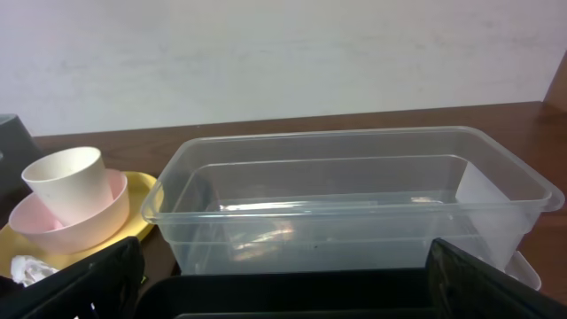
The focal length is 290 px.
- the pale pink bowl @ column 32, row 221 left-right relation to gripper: left
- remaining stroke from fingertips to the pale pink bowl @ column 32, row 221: 18.3 centimeters
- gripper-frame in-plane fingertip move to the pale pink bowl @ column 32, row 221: left 27.6 centimeters, down 12.4 centimeters
